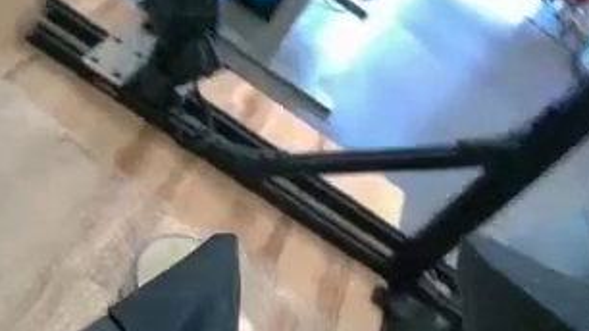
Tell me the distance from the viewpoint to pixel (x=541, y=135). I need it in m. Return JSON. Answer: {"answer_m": 0.599}
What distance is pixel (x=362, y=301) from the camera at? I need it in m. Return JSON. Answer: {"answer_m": 0.724}
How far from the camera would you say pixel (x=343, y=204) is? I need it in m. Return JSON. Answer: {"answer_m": 0.788}
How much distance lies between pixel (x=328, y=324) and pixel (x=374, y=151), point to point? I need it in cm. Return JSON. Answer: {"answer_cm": 19.4}
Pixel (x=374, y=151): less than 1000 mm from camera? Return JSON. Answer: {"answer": true}
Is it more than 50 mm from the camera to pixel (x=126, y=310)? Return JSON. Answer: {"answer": true}
